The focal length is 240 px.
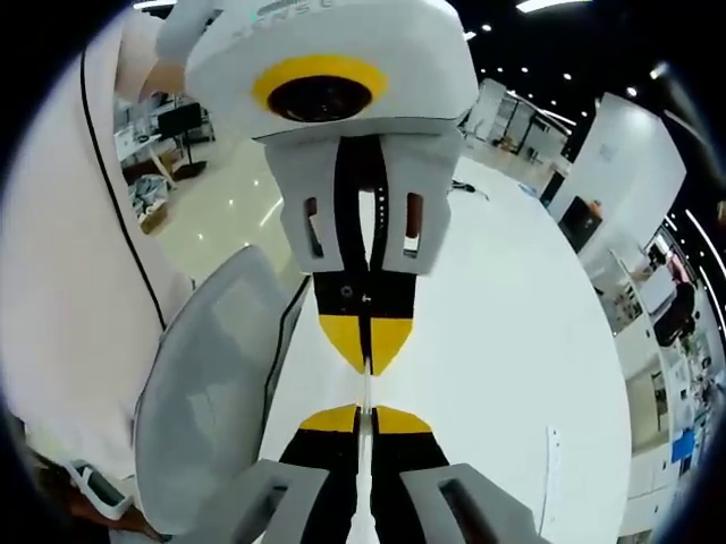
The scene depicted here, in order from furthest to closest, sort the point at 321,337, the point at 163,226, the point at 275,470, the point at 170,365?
the point at 163,226 > the point at 321,337 > the point at 170,365 > the point at 275,470

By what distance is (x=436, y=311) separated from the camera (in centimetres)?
50.4

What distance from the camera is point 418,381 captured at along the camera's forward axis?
1.316 feet

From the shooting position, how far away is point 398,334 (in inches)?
4.51

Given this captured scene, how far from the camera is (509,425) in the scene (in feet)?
1.186

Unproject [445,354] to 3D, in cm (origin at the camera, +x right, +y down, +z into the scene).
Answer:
(16.0, 12.3, 44.3)

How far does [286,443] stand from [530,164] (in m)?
6.592

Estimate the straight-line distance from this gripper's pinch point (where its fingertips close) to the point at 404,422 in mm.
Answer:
41

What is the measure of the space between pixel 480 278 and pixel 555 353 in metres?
0.313

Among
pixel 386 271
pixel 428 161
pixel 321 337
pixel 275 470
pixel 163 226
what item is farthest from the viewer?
pixel 163 226

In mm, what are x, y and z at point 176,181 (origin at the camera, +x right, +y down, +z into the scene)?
(-2463, -1445, 2173)

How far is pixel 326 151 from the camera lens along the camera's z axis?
0.080m

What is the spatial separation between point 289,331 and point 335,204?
0.376 meters

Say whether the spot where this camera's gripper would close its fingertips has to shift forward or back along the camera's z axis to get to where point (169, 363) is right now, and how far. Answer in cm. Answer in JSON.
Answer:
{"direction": "forward", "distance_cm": 9.1}

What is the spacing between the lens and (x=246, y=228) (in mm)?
1837

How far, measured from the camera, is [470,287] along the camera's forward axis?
1.865 ft

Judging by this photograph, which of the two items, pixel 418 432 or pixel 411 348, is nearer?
pixel 418 432

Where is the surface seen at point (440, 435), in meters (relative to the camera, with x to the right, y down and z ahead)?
(0.131, 0.247, 0.343)

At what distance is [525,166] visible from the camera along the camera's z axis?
4.182 meters

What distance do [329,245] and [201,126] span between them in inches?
181.39

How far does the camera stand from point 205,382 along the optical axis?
0.267 m

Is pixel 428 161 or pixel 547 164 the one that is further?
pixel 547 164

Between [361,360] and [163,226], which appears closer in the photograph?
[361,360]

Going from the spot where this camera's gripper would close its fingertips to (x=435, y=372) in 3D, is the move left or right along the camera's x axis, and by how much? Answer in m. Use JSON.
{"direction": "right", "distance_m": 0.121}

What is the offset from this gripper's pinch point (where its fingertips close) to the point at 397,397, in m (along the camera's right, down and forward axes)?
(0.046, 0.125, 0.251)

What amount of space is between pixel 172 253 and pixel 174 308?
187.8 cm

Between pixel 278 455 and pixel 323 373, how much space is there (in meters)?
0.160
